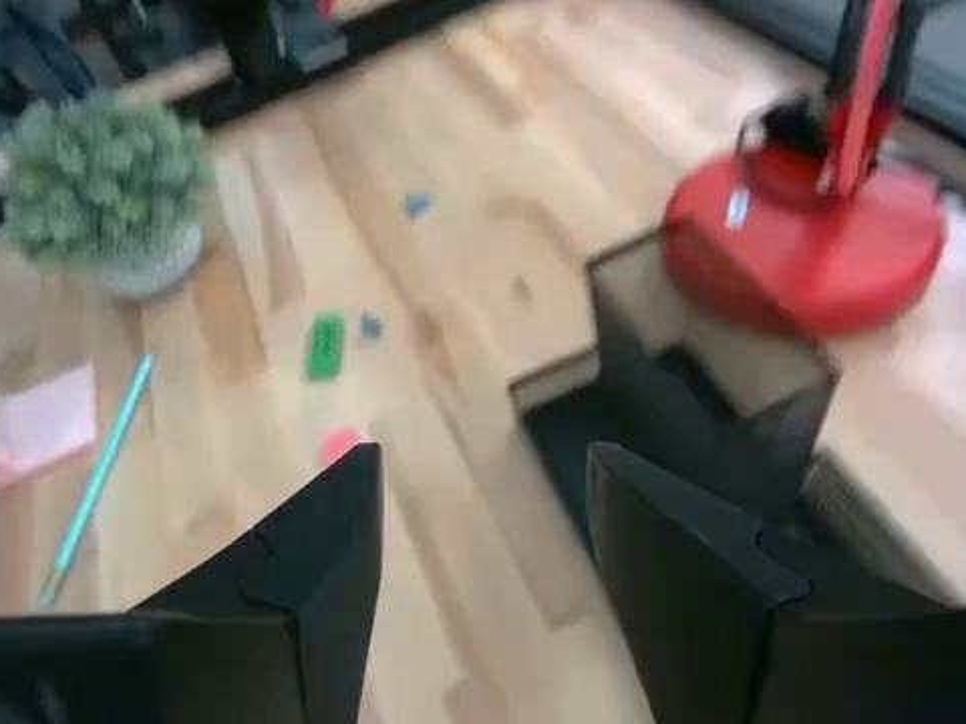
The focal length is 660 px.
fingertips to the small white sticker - 34.3 centimetres.
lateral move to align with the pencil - Left 23.0 centimetres.
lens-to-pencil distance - 40.6 centimetres.
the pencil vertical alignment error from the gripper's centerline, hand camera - Down 17.7 centimetres.
